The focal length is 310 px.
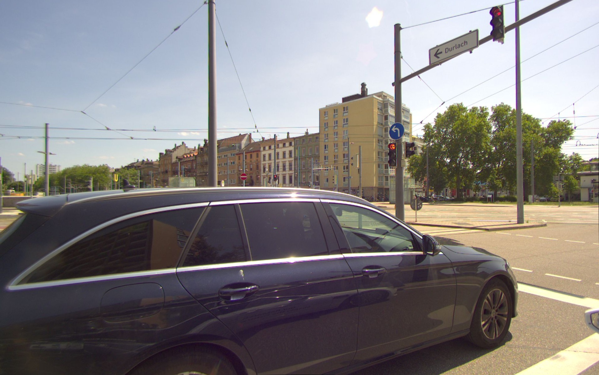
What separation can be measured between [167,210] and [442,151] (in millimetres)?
70634

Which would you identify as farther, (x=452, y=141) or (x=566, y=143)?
(x=452, y=141)

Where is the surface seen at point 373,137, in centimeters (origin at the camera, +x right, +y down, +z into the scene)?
(1611, -1127, 6885)

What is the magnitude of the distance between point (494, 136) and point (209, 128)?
67.1 meters

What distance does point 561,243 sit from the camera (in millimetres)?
8758

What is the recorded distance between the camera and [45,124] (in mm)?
26003

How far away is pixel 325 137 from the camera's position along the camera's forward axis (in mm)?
77612

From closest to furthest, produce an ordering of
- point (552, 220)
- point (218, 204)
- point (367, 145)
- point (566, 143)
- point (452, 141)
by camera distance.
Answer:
point (218, 204), point (552, 220), point (566, 143), point (452, 141), point (367, 145)

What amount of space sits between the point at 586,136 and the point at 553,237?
59.1ft

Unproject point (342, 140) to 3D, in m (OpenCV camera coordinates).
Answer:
(9.78, -11.50, 74.18)

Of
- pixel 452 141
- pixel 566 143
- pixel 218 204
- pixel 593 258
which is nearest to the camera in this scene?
pixel 218 204

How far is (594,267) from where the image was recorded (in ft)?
20.3

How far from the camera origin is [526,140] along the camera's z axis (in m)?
59.8

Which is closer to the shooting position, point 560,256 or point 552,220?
point 560,256

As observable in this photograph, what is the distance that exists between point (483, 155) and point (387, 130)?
60077mm

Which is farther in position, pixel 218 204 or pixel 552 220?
pixel 552 220

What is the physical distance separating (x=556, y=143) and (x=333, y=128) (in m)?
51.0

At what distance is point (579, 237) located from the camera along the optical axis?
10158 mm

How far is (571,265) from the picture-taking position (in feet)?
20.7

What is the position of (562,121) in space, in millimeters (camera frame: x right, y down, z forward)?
(56647, -14231, 66598)

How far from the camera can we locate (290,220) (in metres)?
3.11

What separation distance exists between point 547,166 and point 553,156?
2872 millimetres

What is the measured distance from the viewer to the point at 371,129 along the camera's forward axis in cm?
6834
